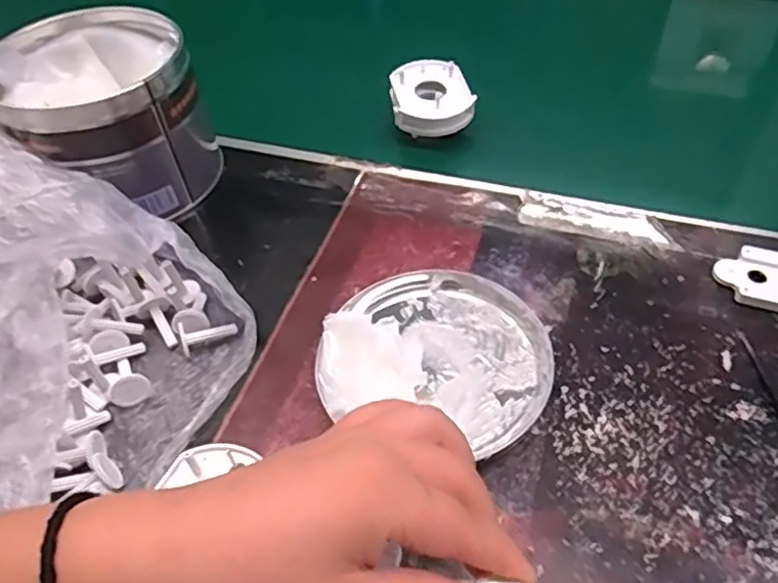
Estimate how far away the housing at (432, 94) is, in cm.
51.6
